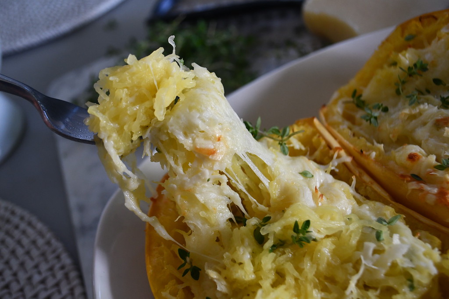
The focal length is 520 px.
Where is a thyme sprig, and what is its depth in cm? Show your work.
Pixel: (272, 134)
Edges: (243, 123), (303, 131)
Size in the image = √((303 - 243)² + (131 - 123)²) = 61 px
Actual size ≈ 3.0 cm
Depth = focal length × actual size / size in the image = 520 × 3.0 / 61 = 25.6 cm
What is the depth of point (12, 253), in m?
0.293
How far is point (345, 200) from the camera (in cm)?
23.2
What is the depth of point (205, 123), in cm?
22.0
